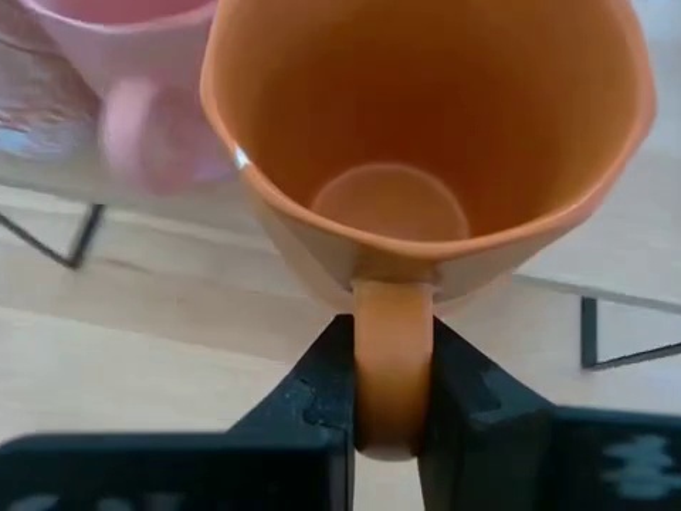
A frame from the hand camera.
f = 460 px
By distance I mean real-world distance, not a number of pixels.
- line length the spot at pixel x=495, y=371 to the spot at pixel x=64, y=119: 9.8 inches
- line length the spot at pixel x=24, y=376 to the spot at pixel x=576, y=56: 15.3 inches
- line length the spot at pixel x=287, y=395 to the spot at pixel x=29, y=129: 9.6 inches
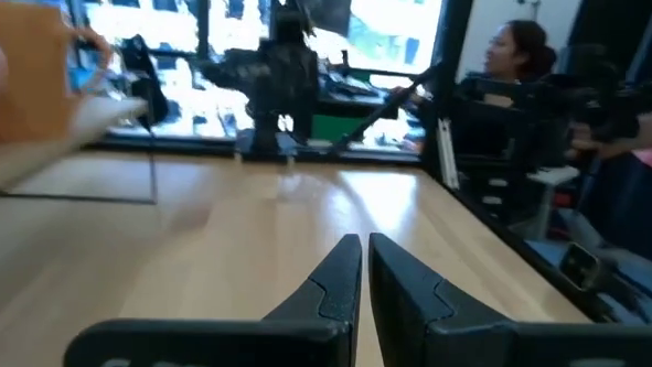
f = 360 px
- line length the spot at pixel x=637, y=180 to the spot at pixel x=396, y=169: 92.7 inches
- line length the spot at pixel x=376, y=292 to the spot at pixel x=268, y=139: 26.7 inches
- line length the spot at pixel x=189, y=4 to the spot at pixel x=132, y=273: 68.8 inches
